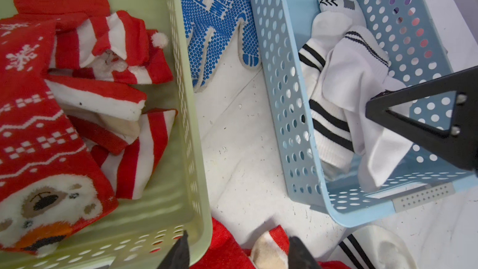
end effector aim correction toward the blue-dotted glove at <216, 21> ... left: 33 millimetres and up: 84 millimetres
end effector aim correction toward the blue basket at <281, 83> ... right: 43 millimetres and up: 29 millimetres
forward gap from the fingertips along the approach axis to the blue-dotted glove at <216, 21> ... 239 millimetres
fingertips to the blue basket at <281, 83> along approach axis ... 160 millimetres
